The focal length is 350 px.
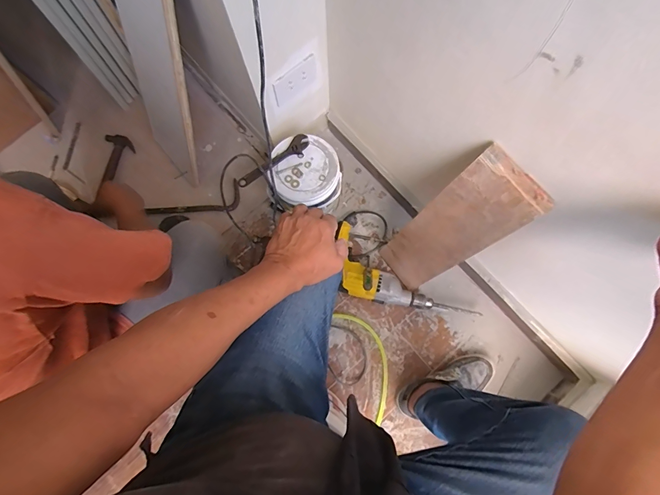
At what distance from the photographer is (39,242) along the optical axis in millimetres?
360

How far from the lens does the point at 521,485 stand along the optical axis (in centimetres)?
43.4

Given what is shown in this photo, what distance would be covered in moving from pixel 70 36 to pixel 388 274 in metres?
1.01

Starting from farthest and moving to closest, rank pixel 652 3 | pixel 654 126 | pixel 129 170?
pixel 129 170, pixel 654 126, pixel 652 3

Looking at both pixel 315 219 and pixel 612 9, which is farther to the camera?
pixel 315 219

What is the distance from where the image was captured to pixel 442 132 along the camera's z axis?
2.206 feet

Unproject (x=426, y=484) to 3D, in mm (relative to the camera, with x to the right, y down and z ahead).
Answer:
(128, 317, 467)

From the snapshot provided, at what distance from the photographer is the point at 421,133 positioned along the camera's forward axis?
74.1 centimetres

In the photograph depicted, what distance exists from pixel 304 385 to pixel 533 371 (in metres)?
0.73

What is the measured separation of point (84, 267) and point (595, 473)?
0.54 m

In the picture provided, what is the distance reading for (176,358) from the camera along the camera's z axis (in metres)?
0.32

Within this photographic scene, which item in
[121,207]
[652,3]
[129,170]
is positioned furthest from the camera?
[129,170]

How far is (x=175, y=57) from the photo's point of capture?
26.29 inches

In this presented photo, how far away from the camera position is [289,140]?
2.745 ft

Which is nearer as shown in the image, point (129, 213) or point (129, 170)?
point (129, 213)

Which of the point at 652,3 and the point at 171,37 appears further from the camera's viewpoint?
the point at 171,37

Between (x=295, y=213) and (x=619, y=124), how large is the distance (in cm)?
40.3

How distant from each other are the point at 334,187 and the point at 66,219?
0.56 m

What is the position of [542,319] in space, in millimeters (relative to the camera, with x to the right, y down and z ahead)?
(509, 174, 839)

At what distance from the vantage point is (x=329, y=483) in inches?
11.93

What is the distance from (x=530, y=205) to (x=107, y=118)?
115.4 centimetres

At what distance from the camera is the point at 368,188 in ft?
3.39

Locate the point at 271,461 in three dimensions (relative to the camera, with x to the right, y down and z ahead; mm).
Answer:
(-53, 194, 317)
